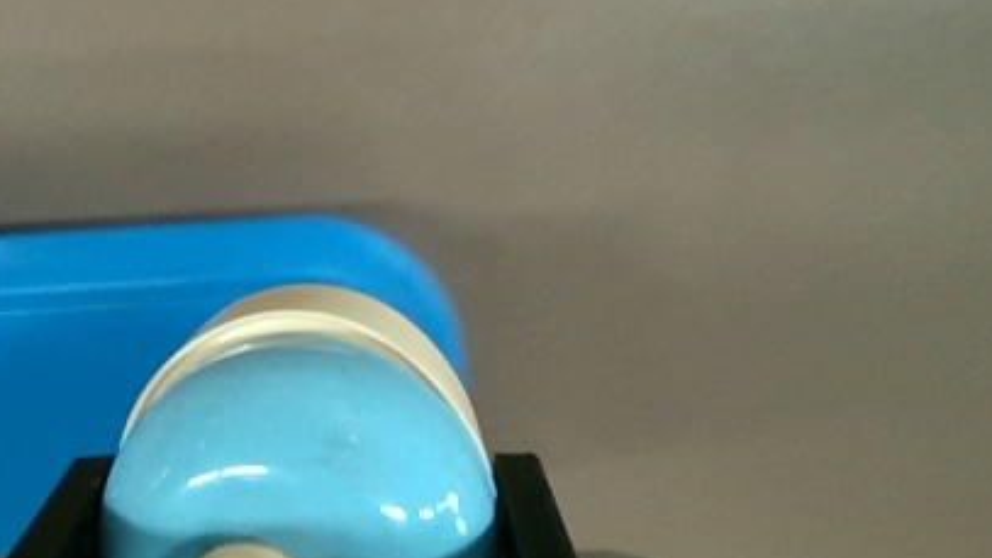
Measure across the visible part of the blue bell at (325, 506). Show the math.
Physical size ≈ 5.4 cm
Edges: (103, 506), (496, 506)
Apparent size = 496 - 103 = 393 px
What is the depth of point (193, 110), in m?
0.251
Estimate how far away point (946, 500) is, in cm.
25.9
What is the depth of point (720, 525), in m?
0.260
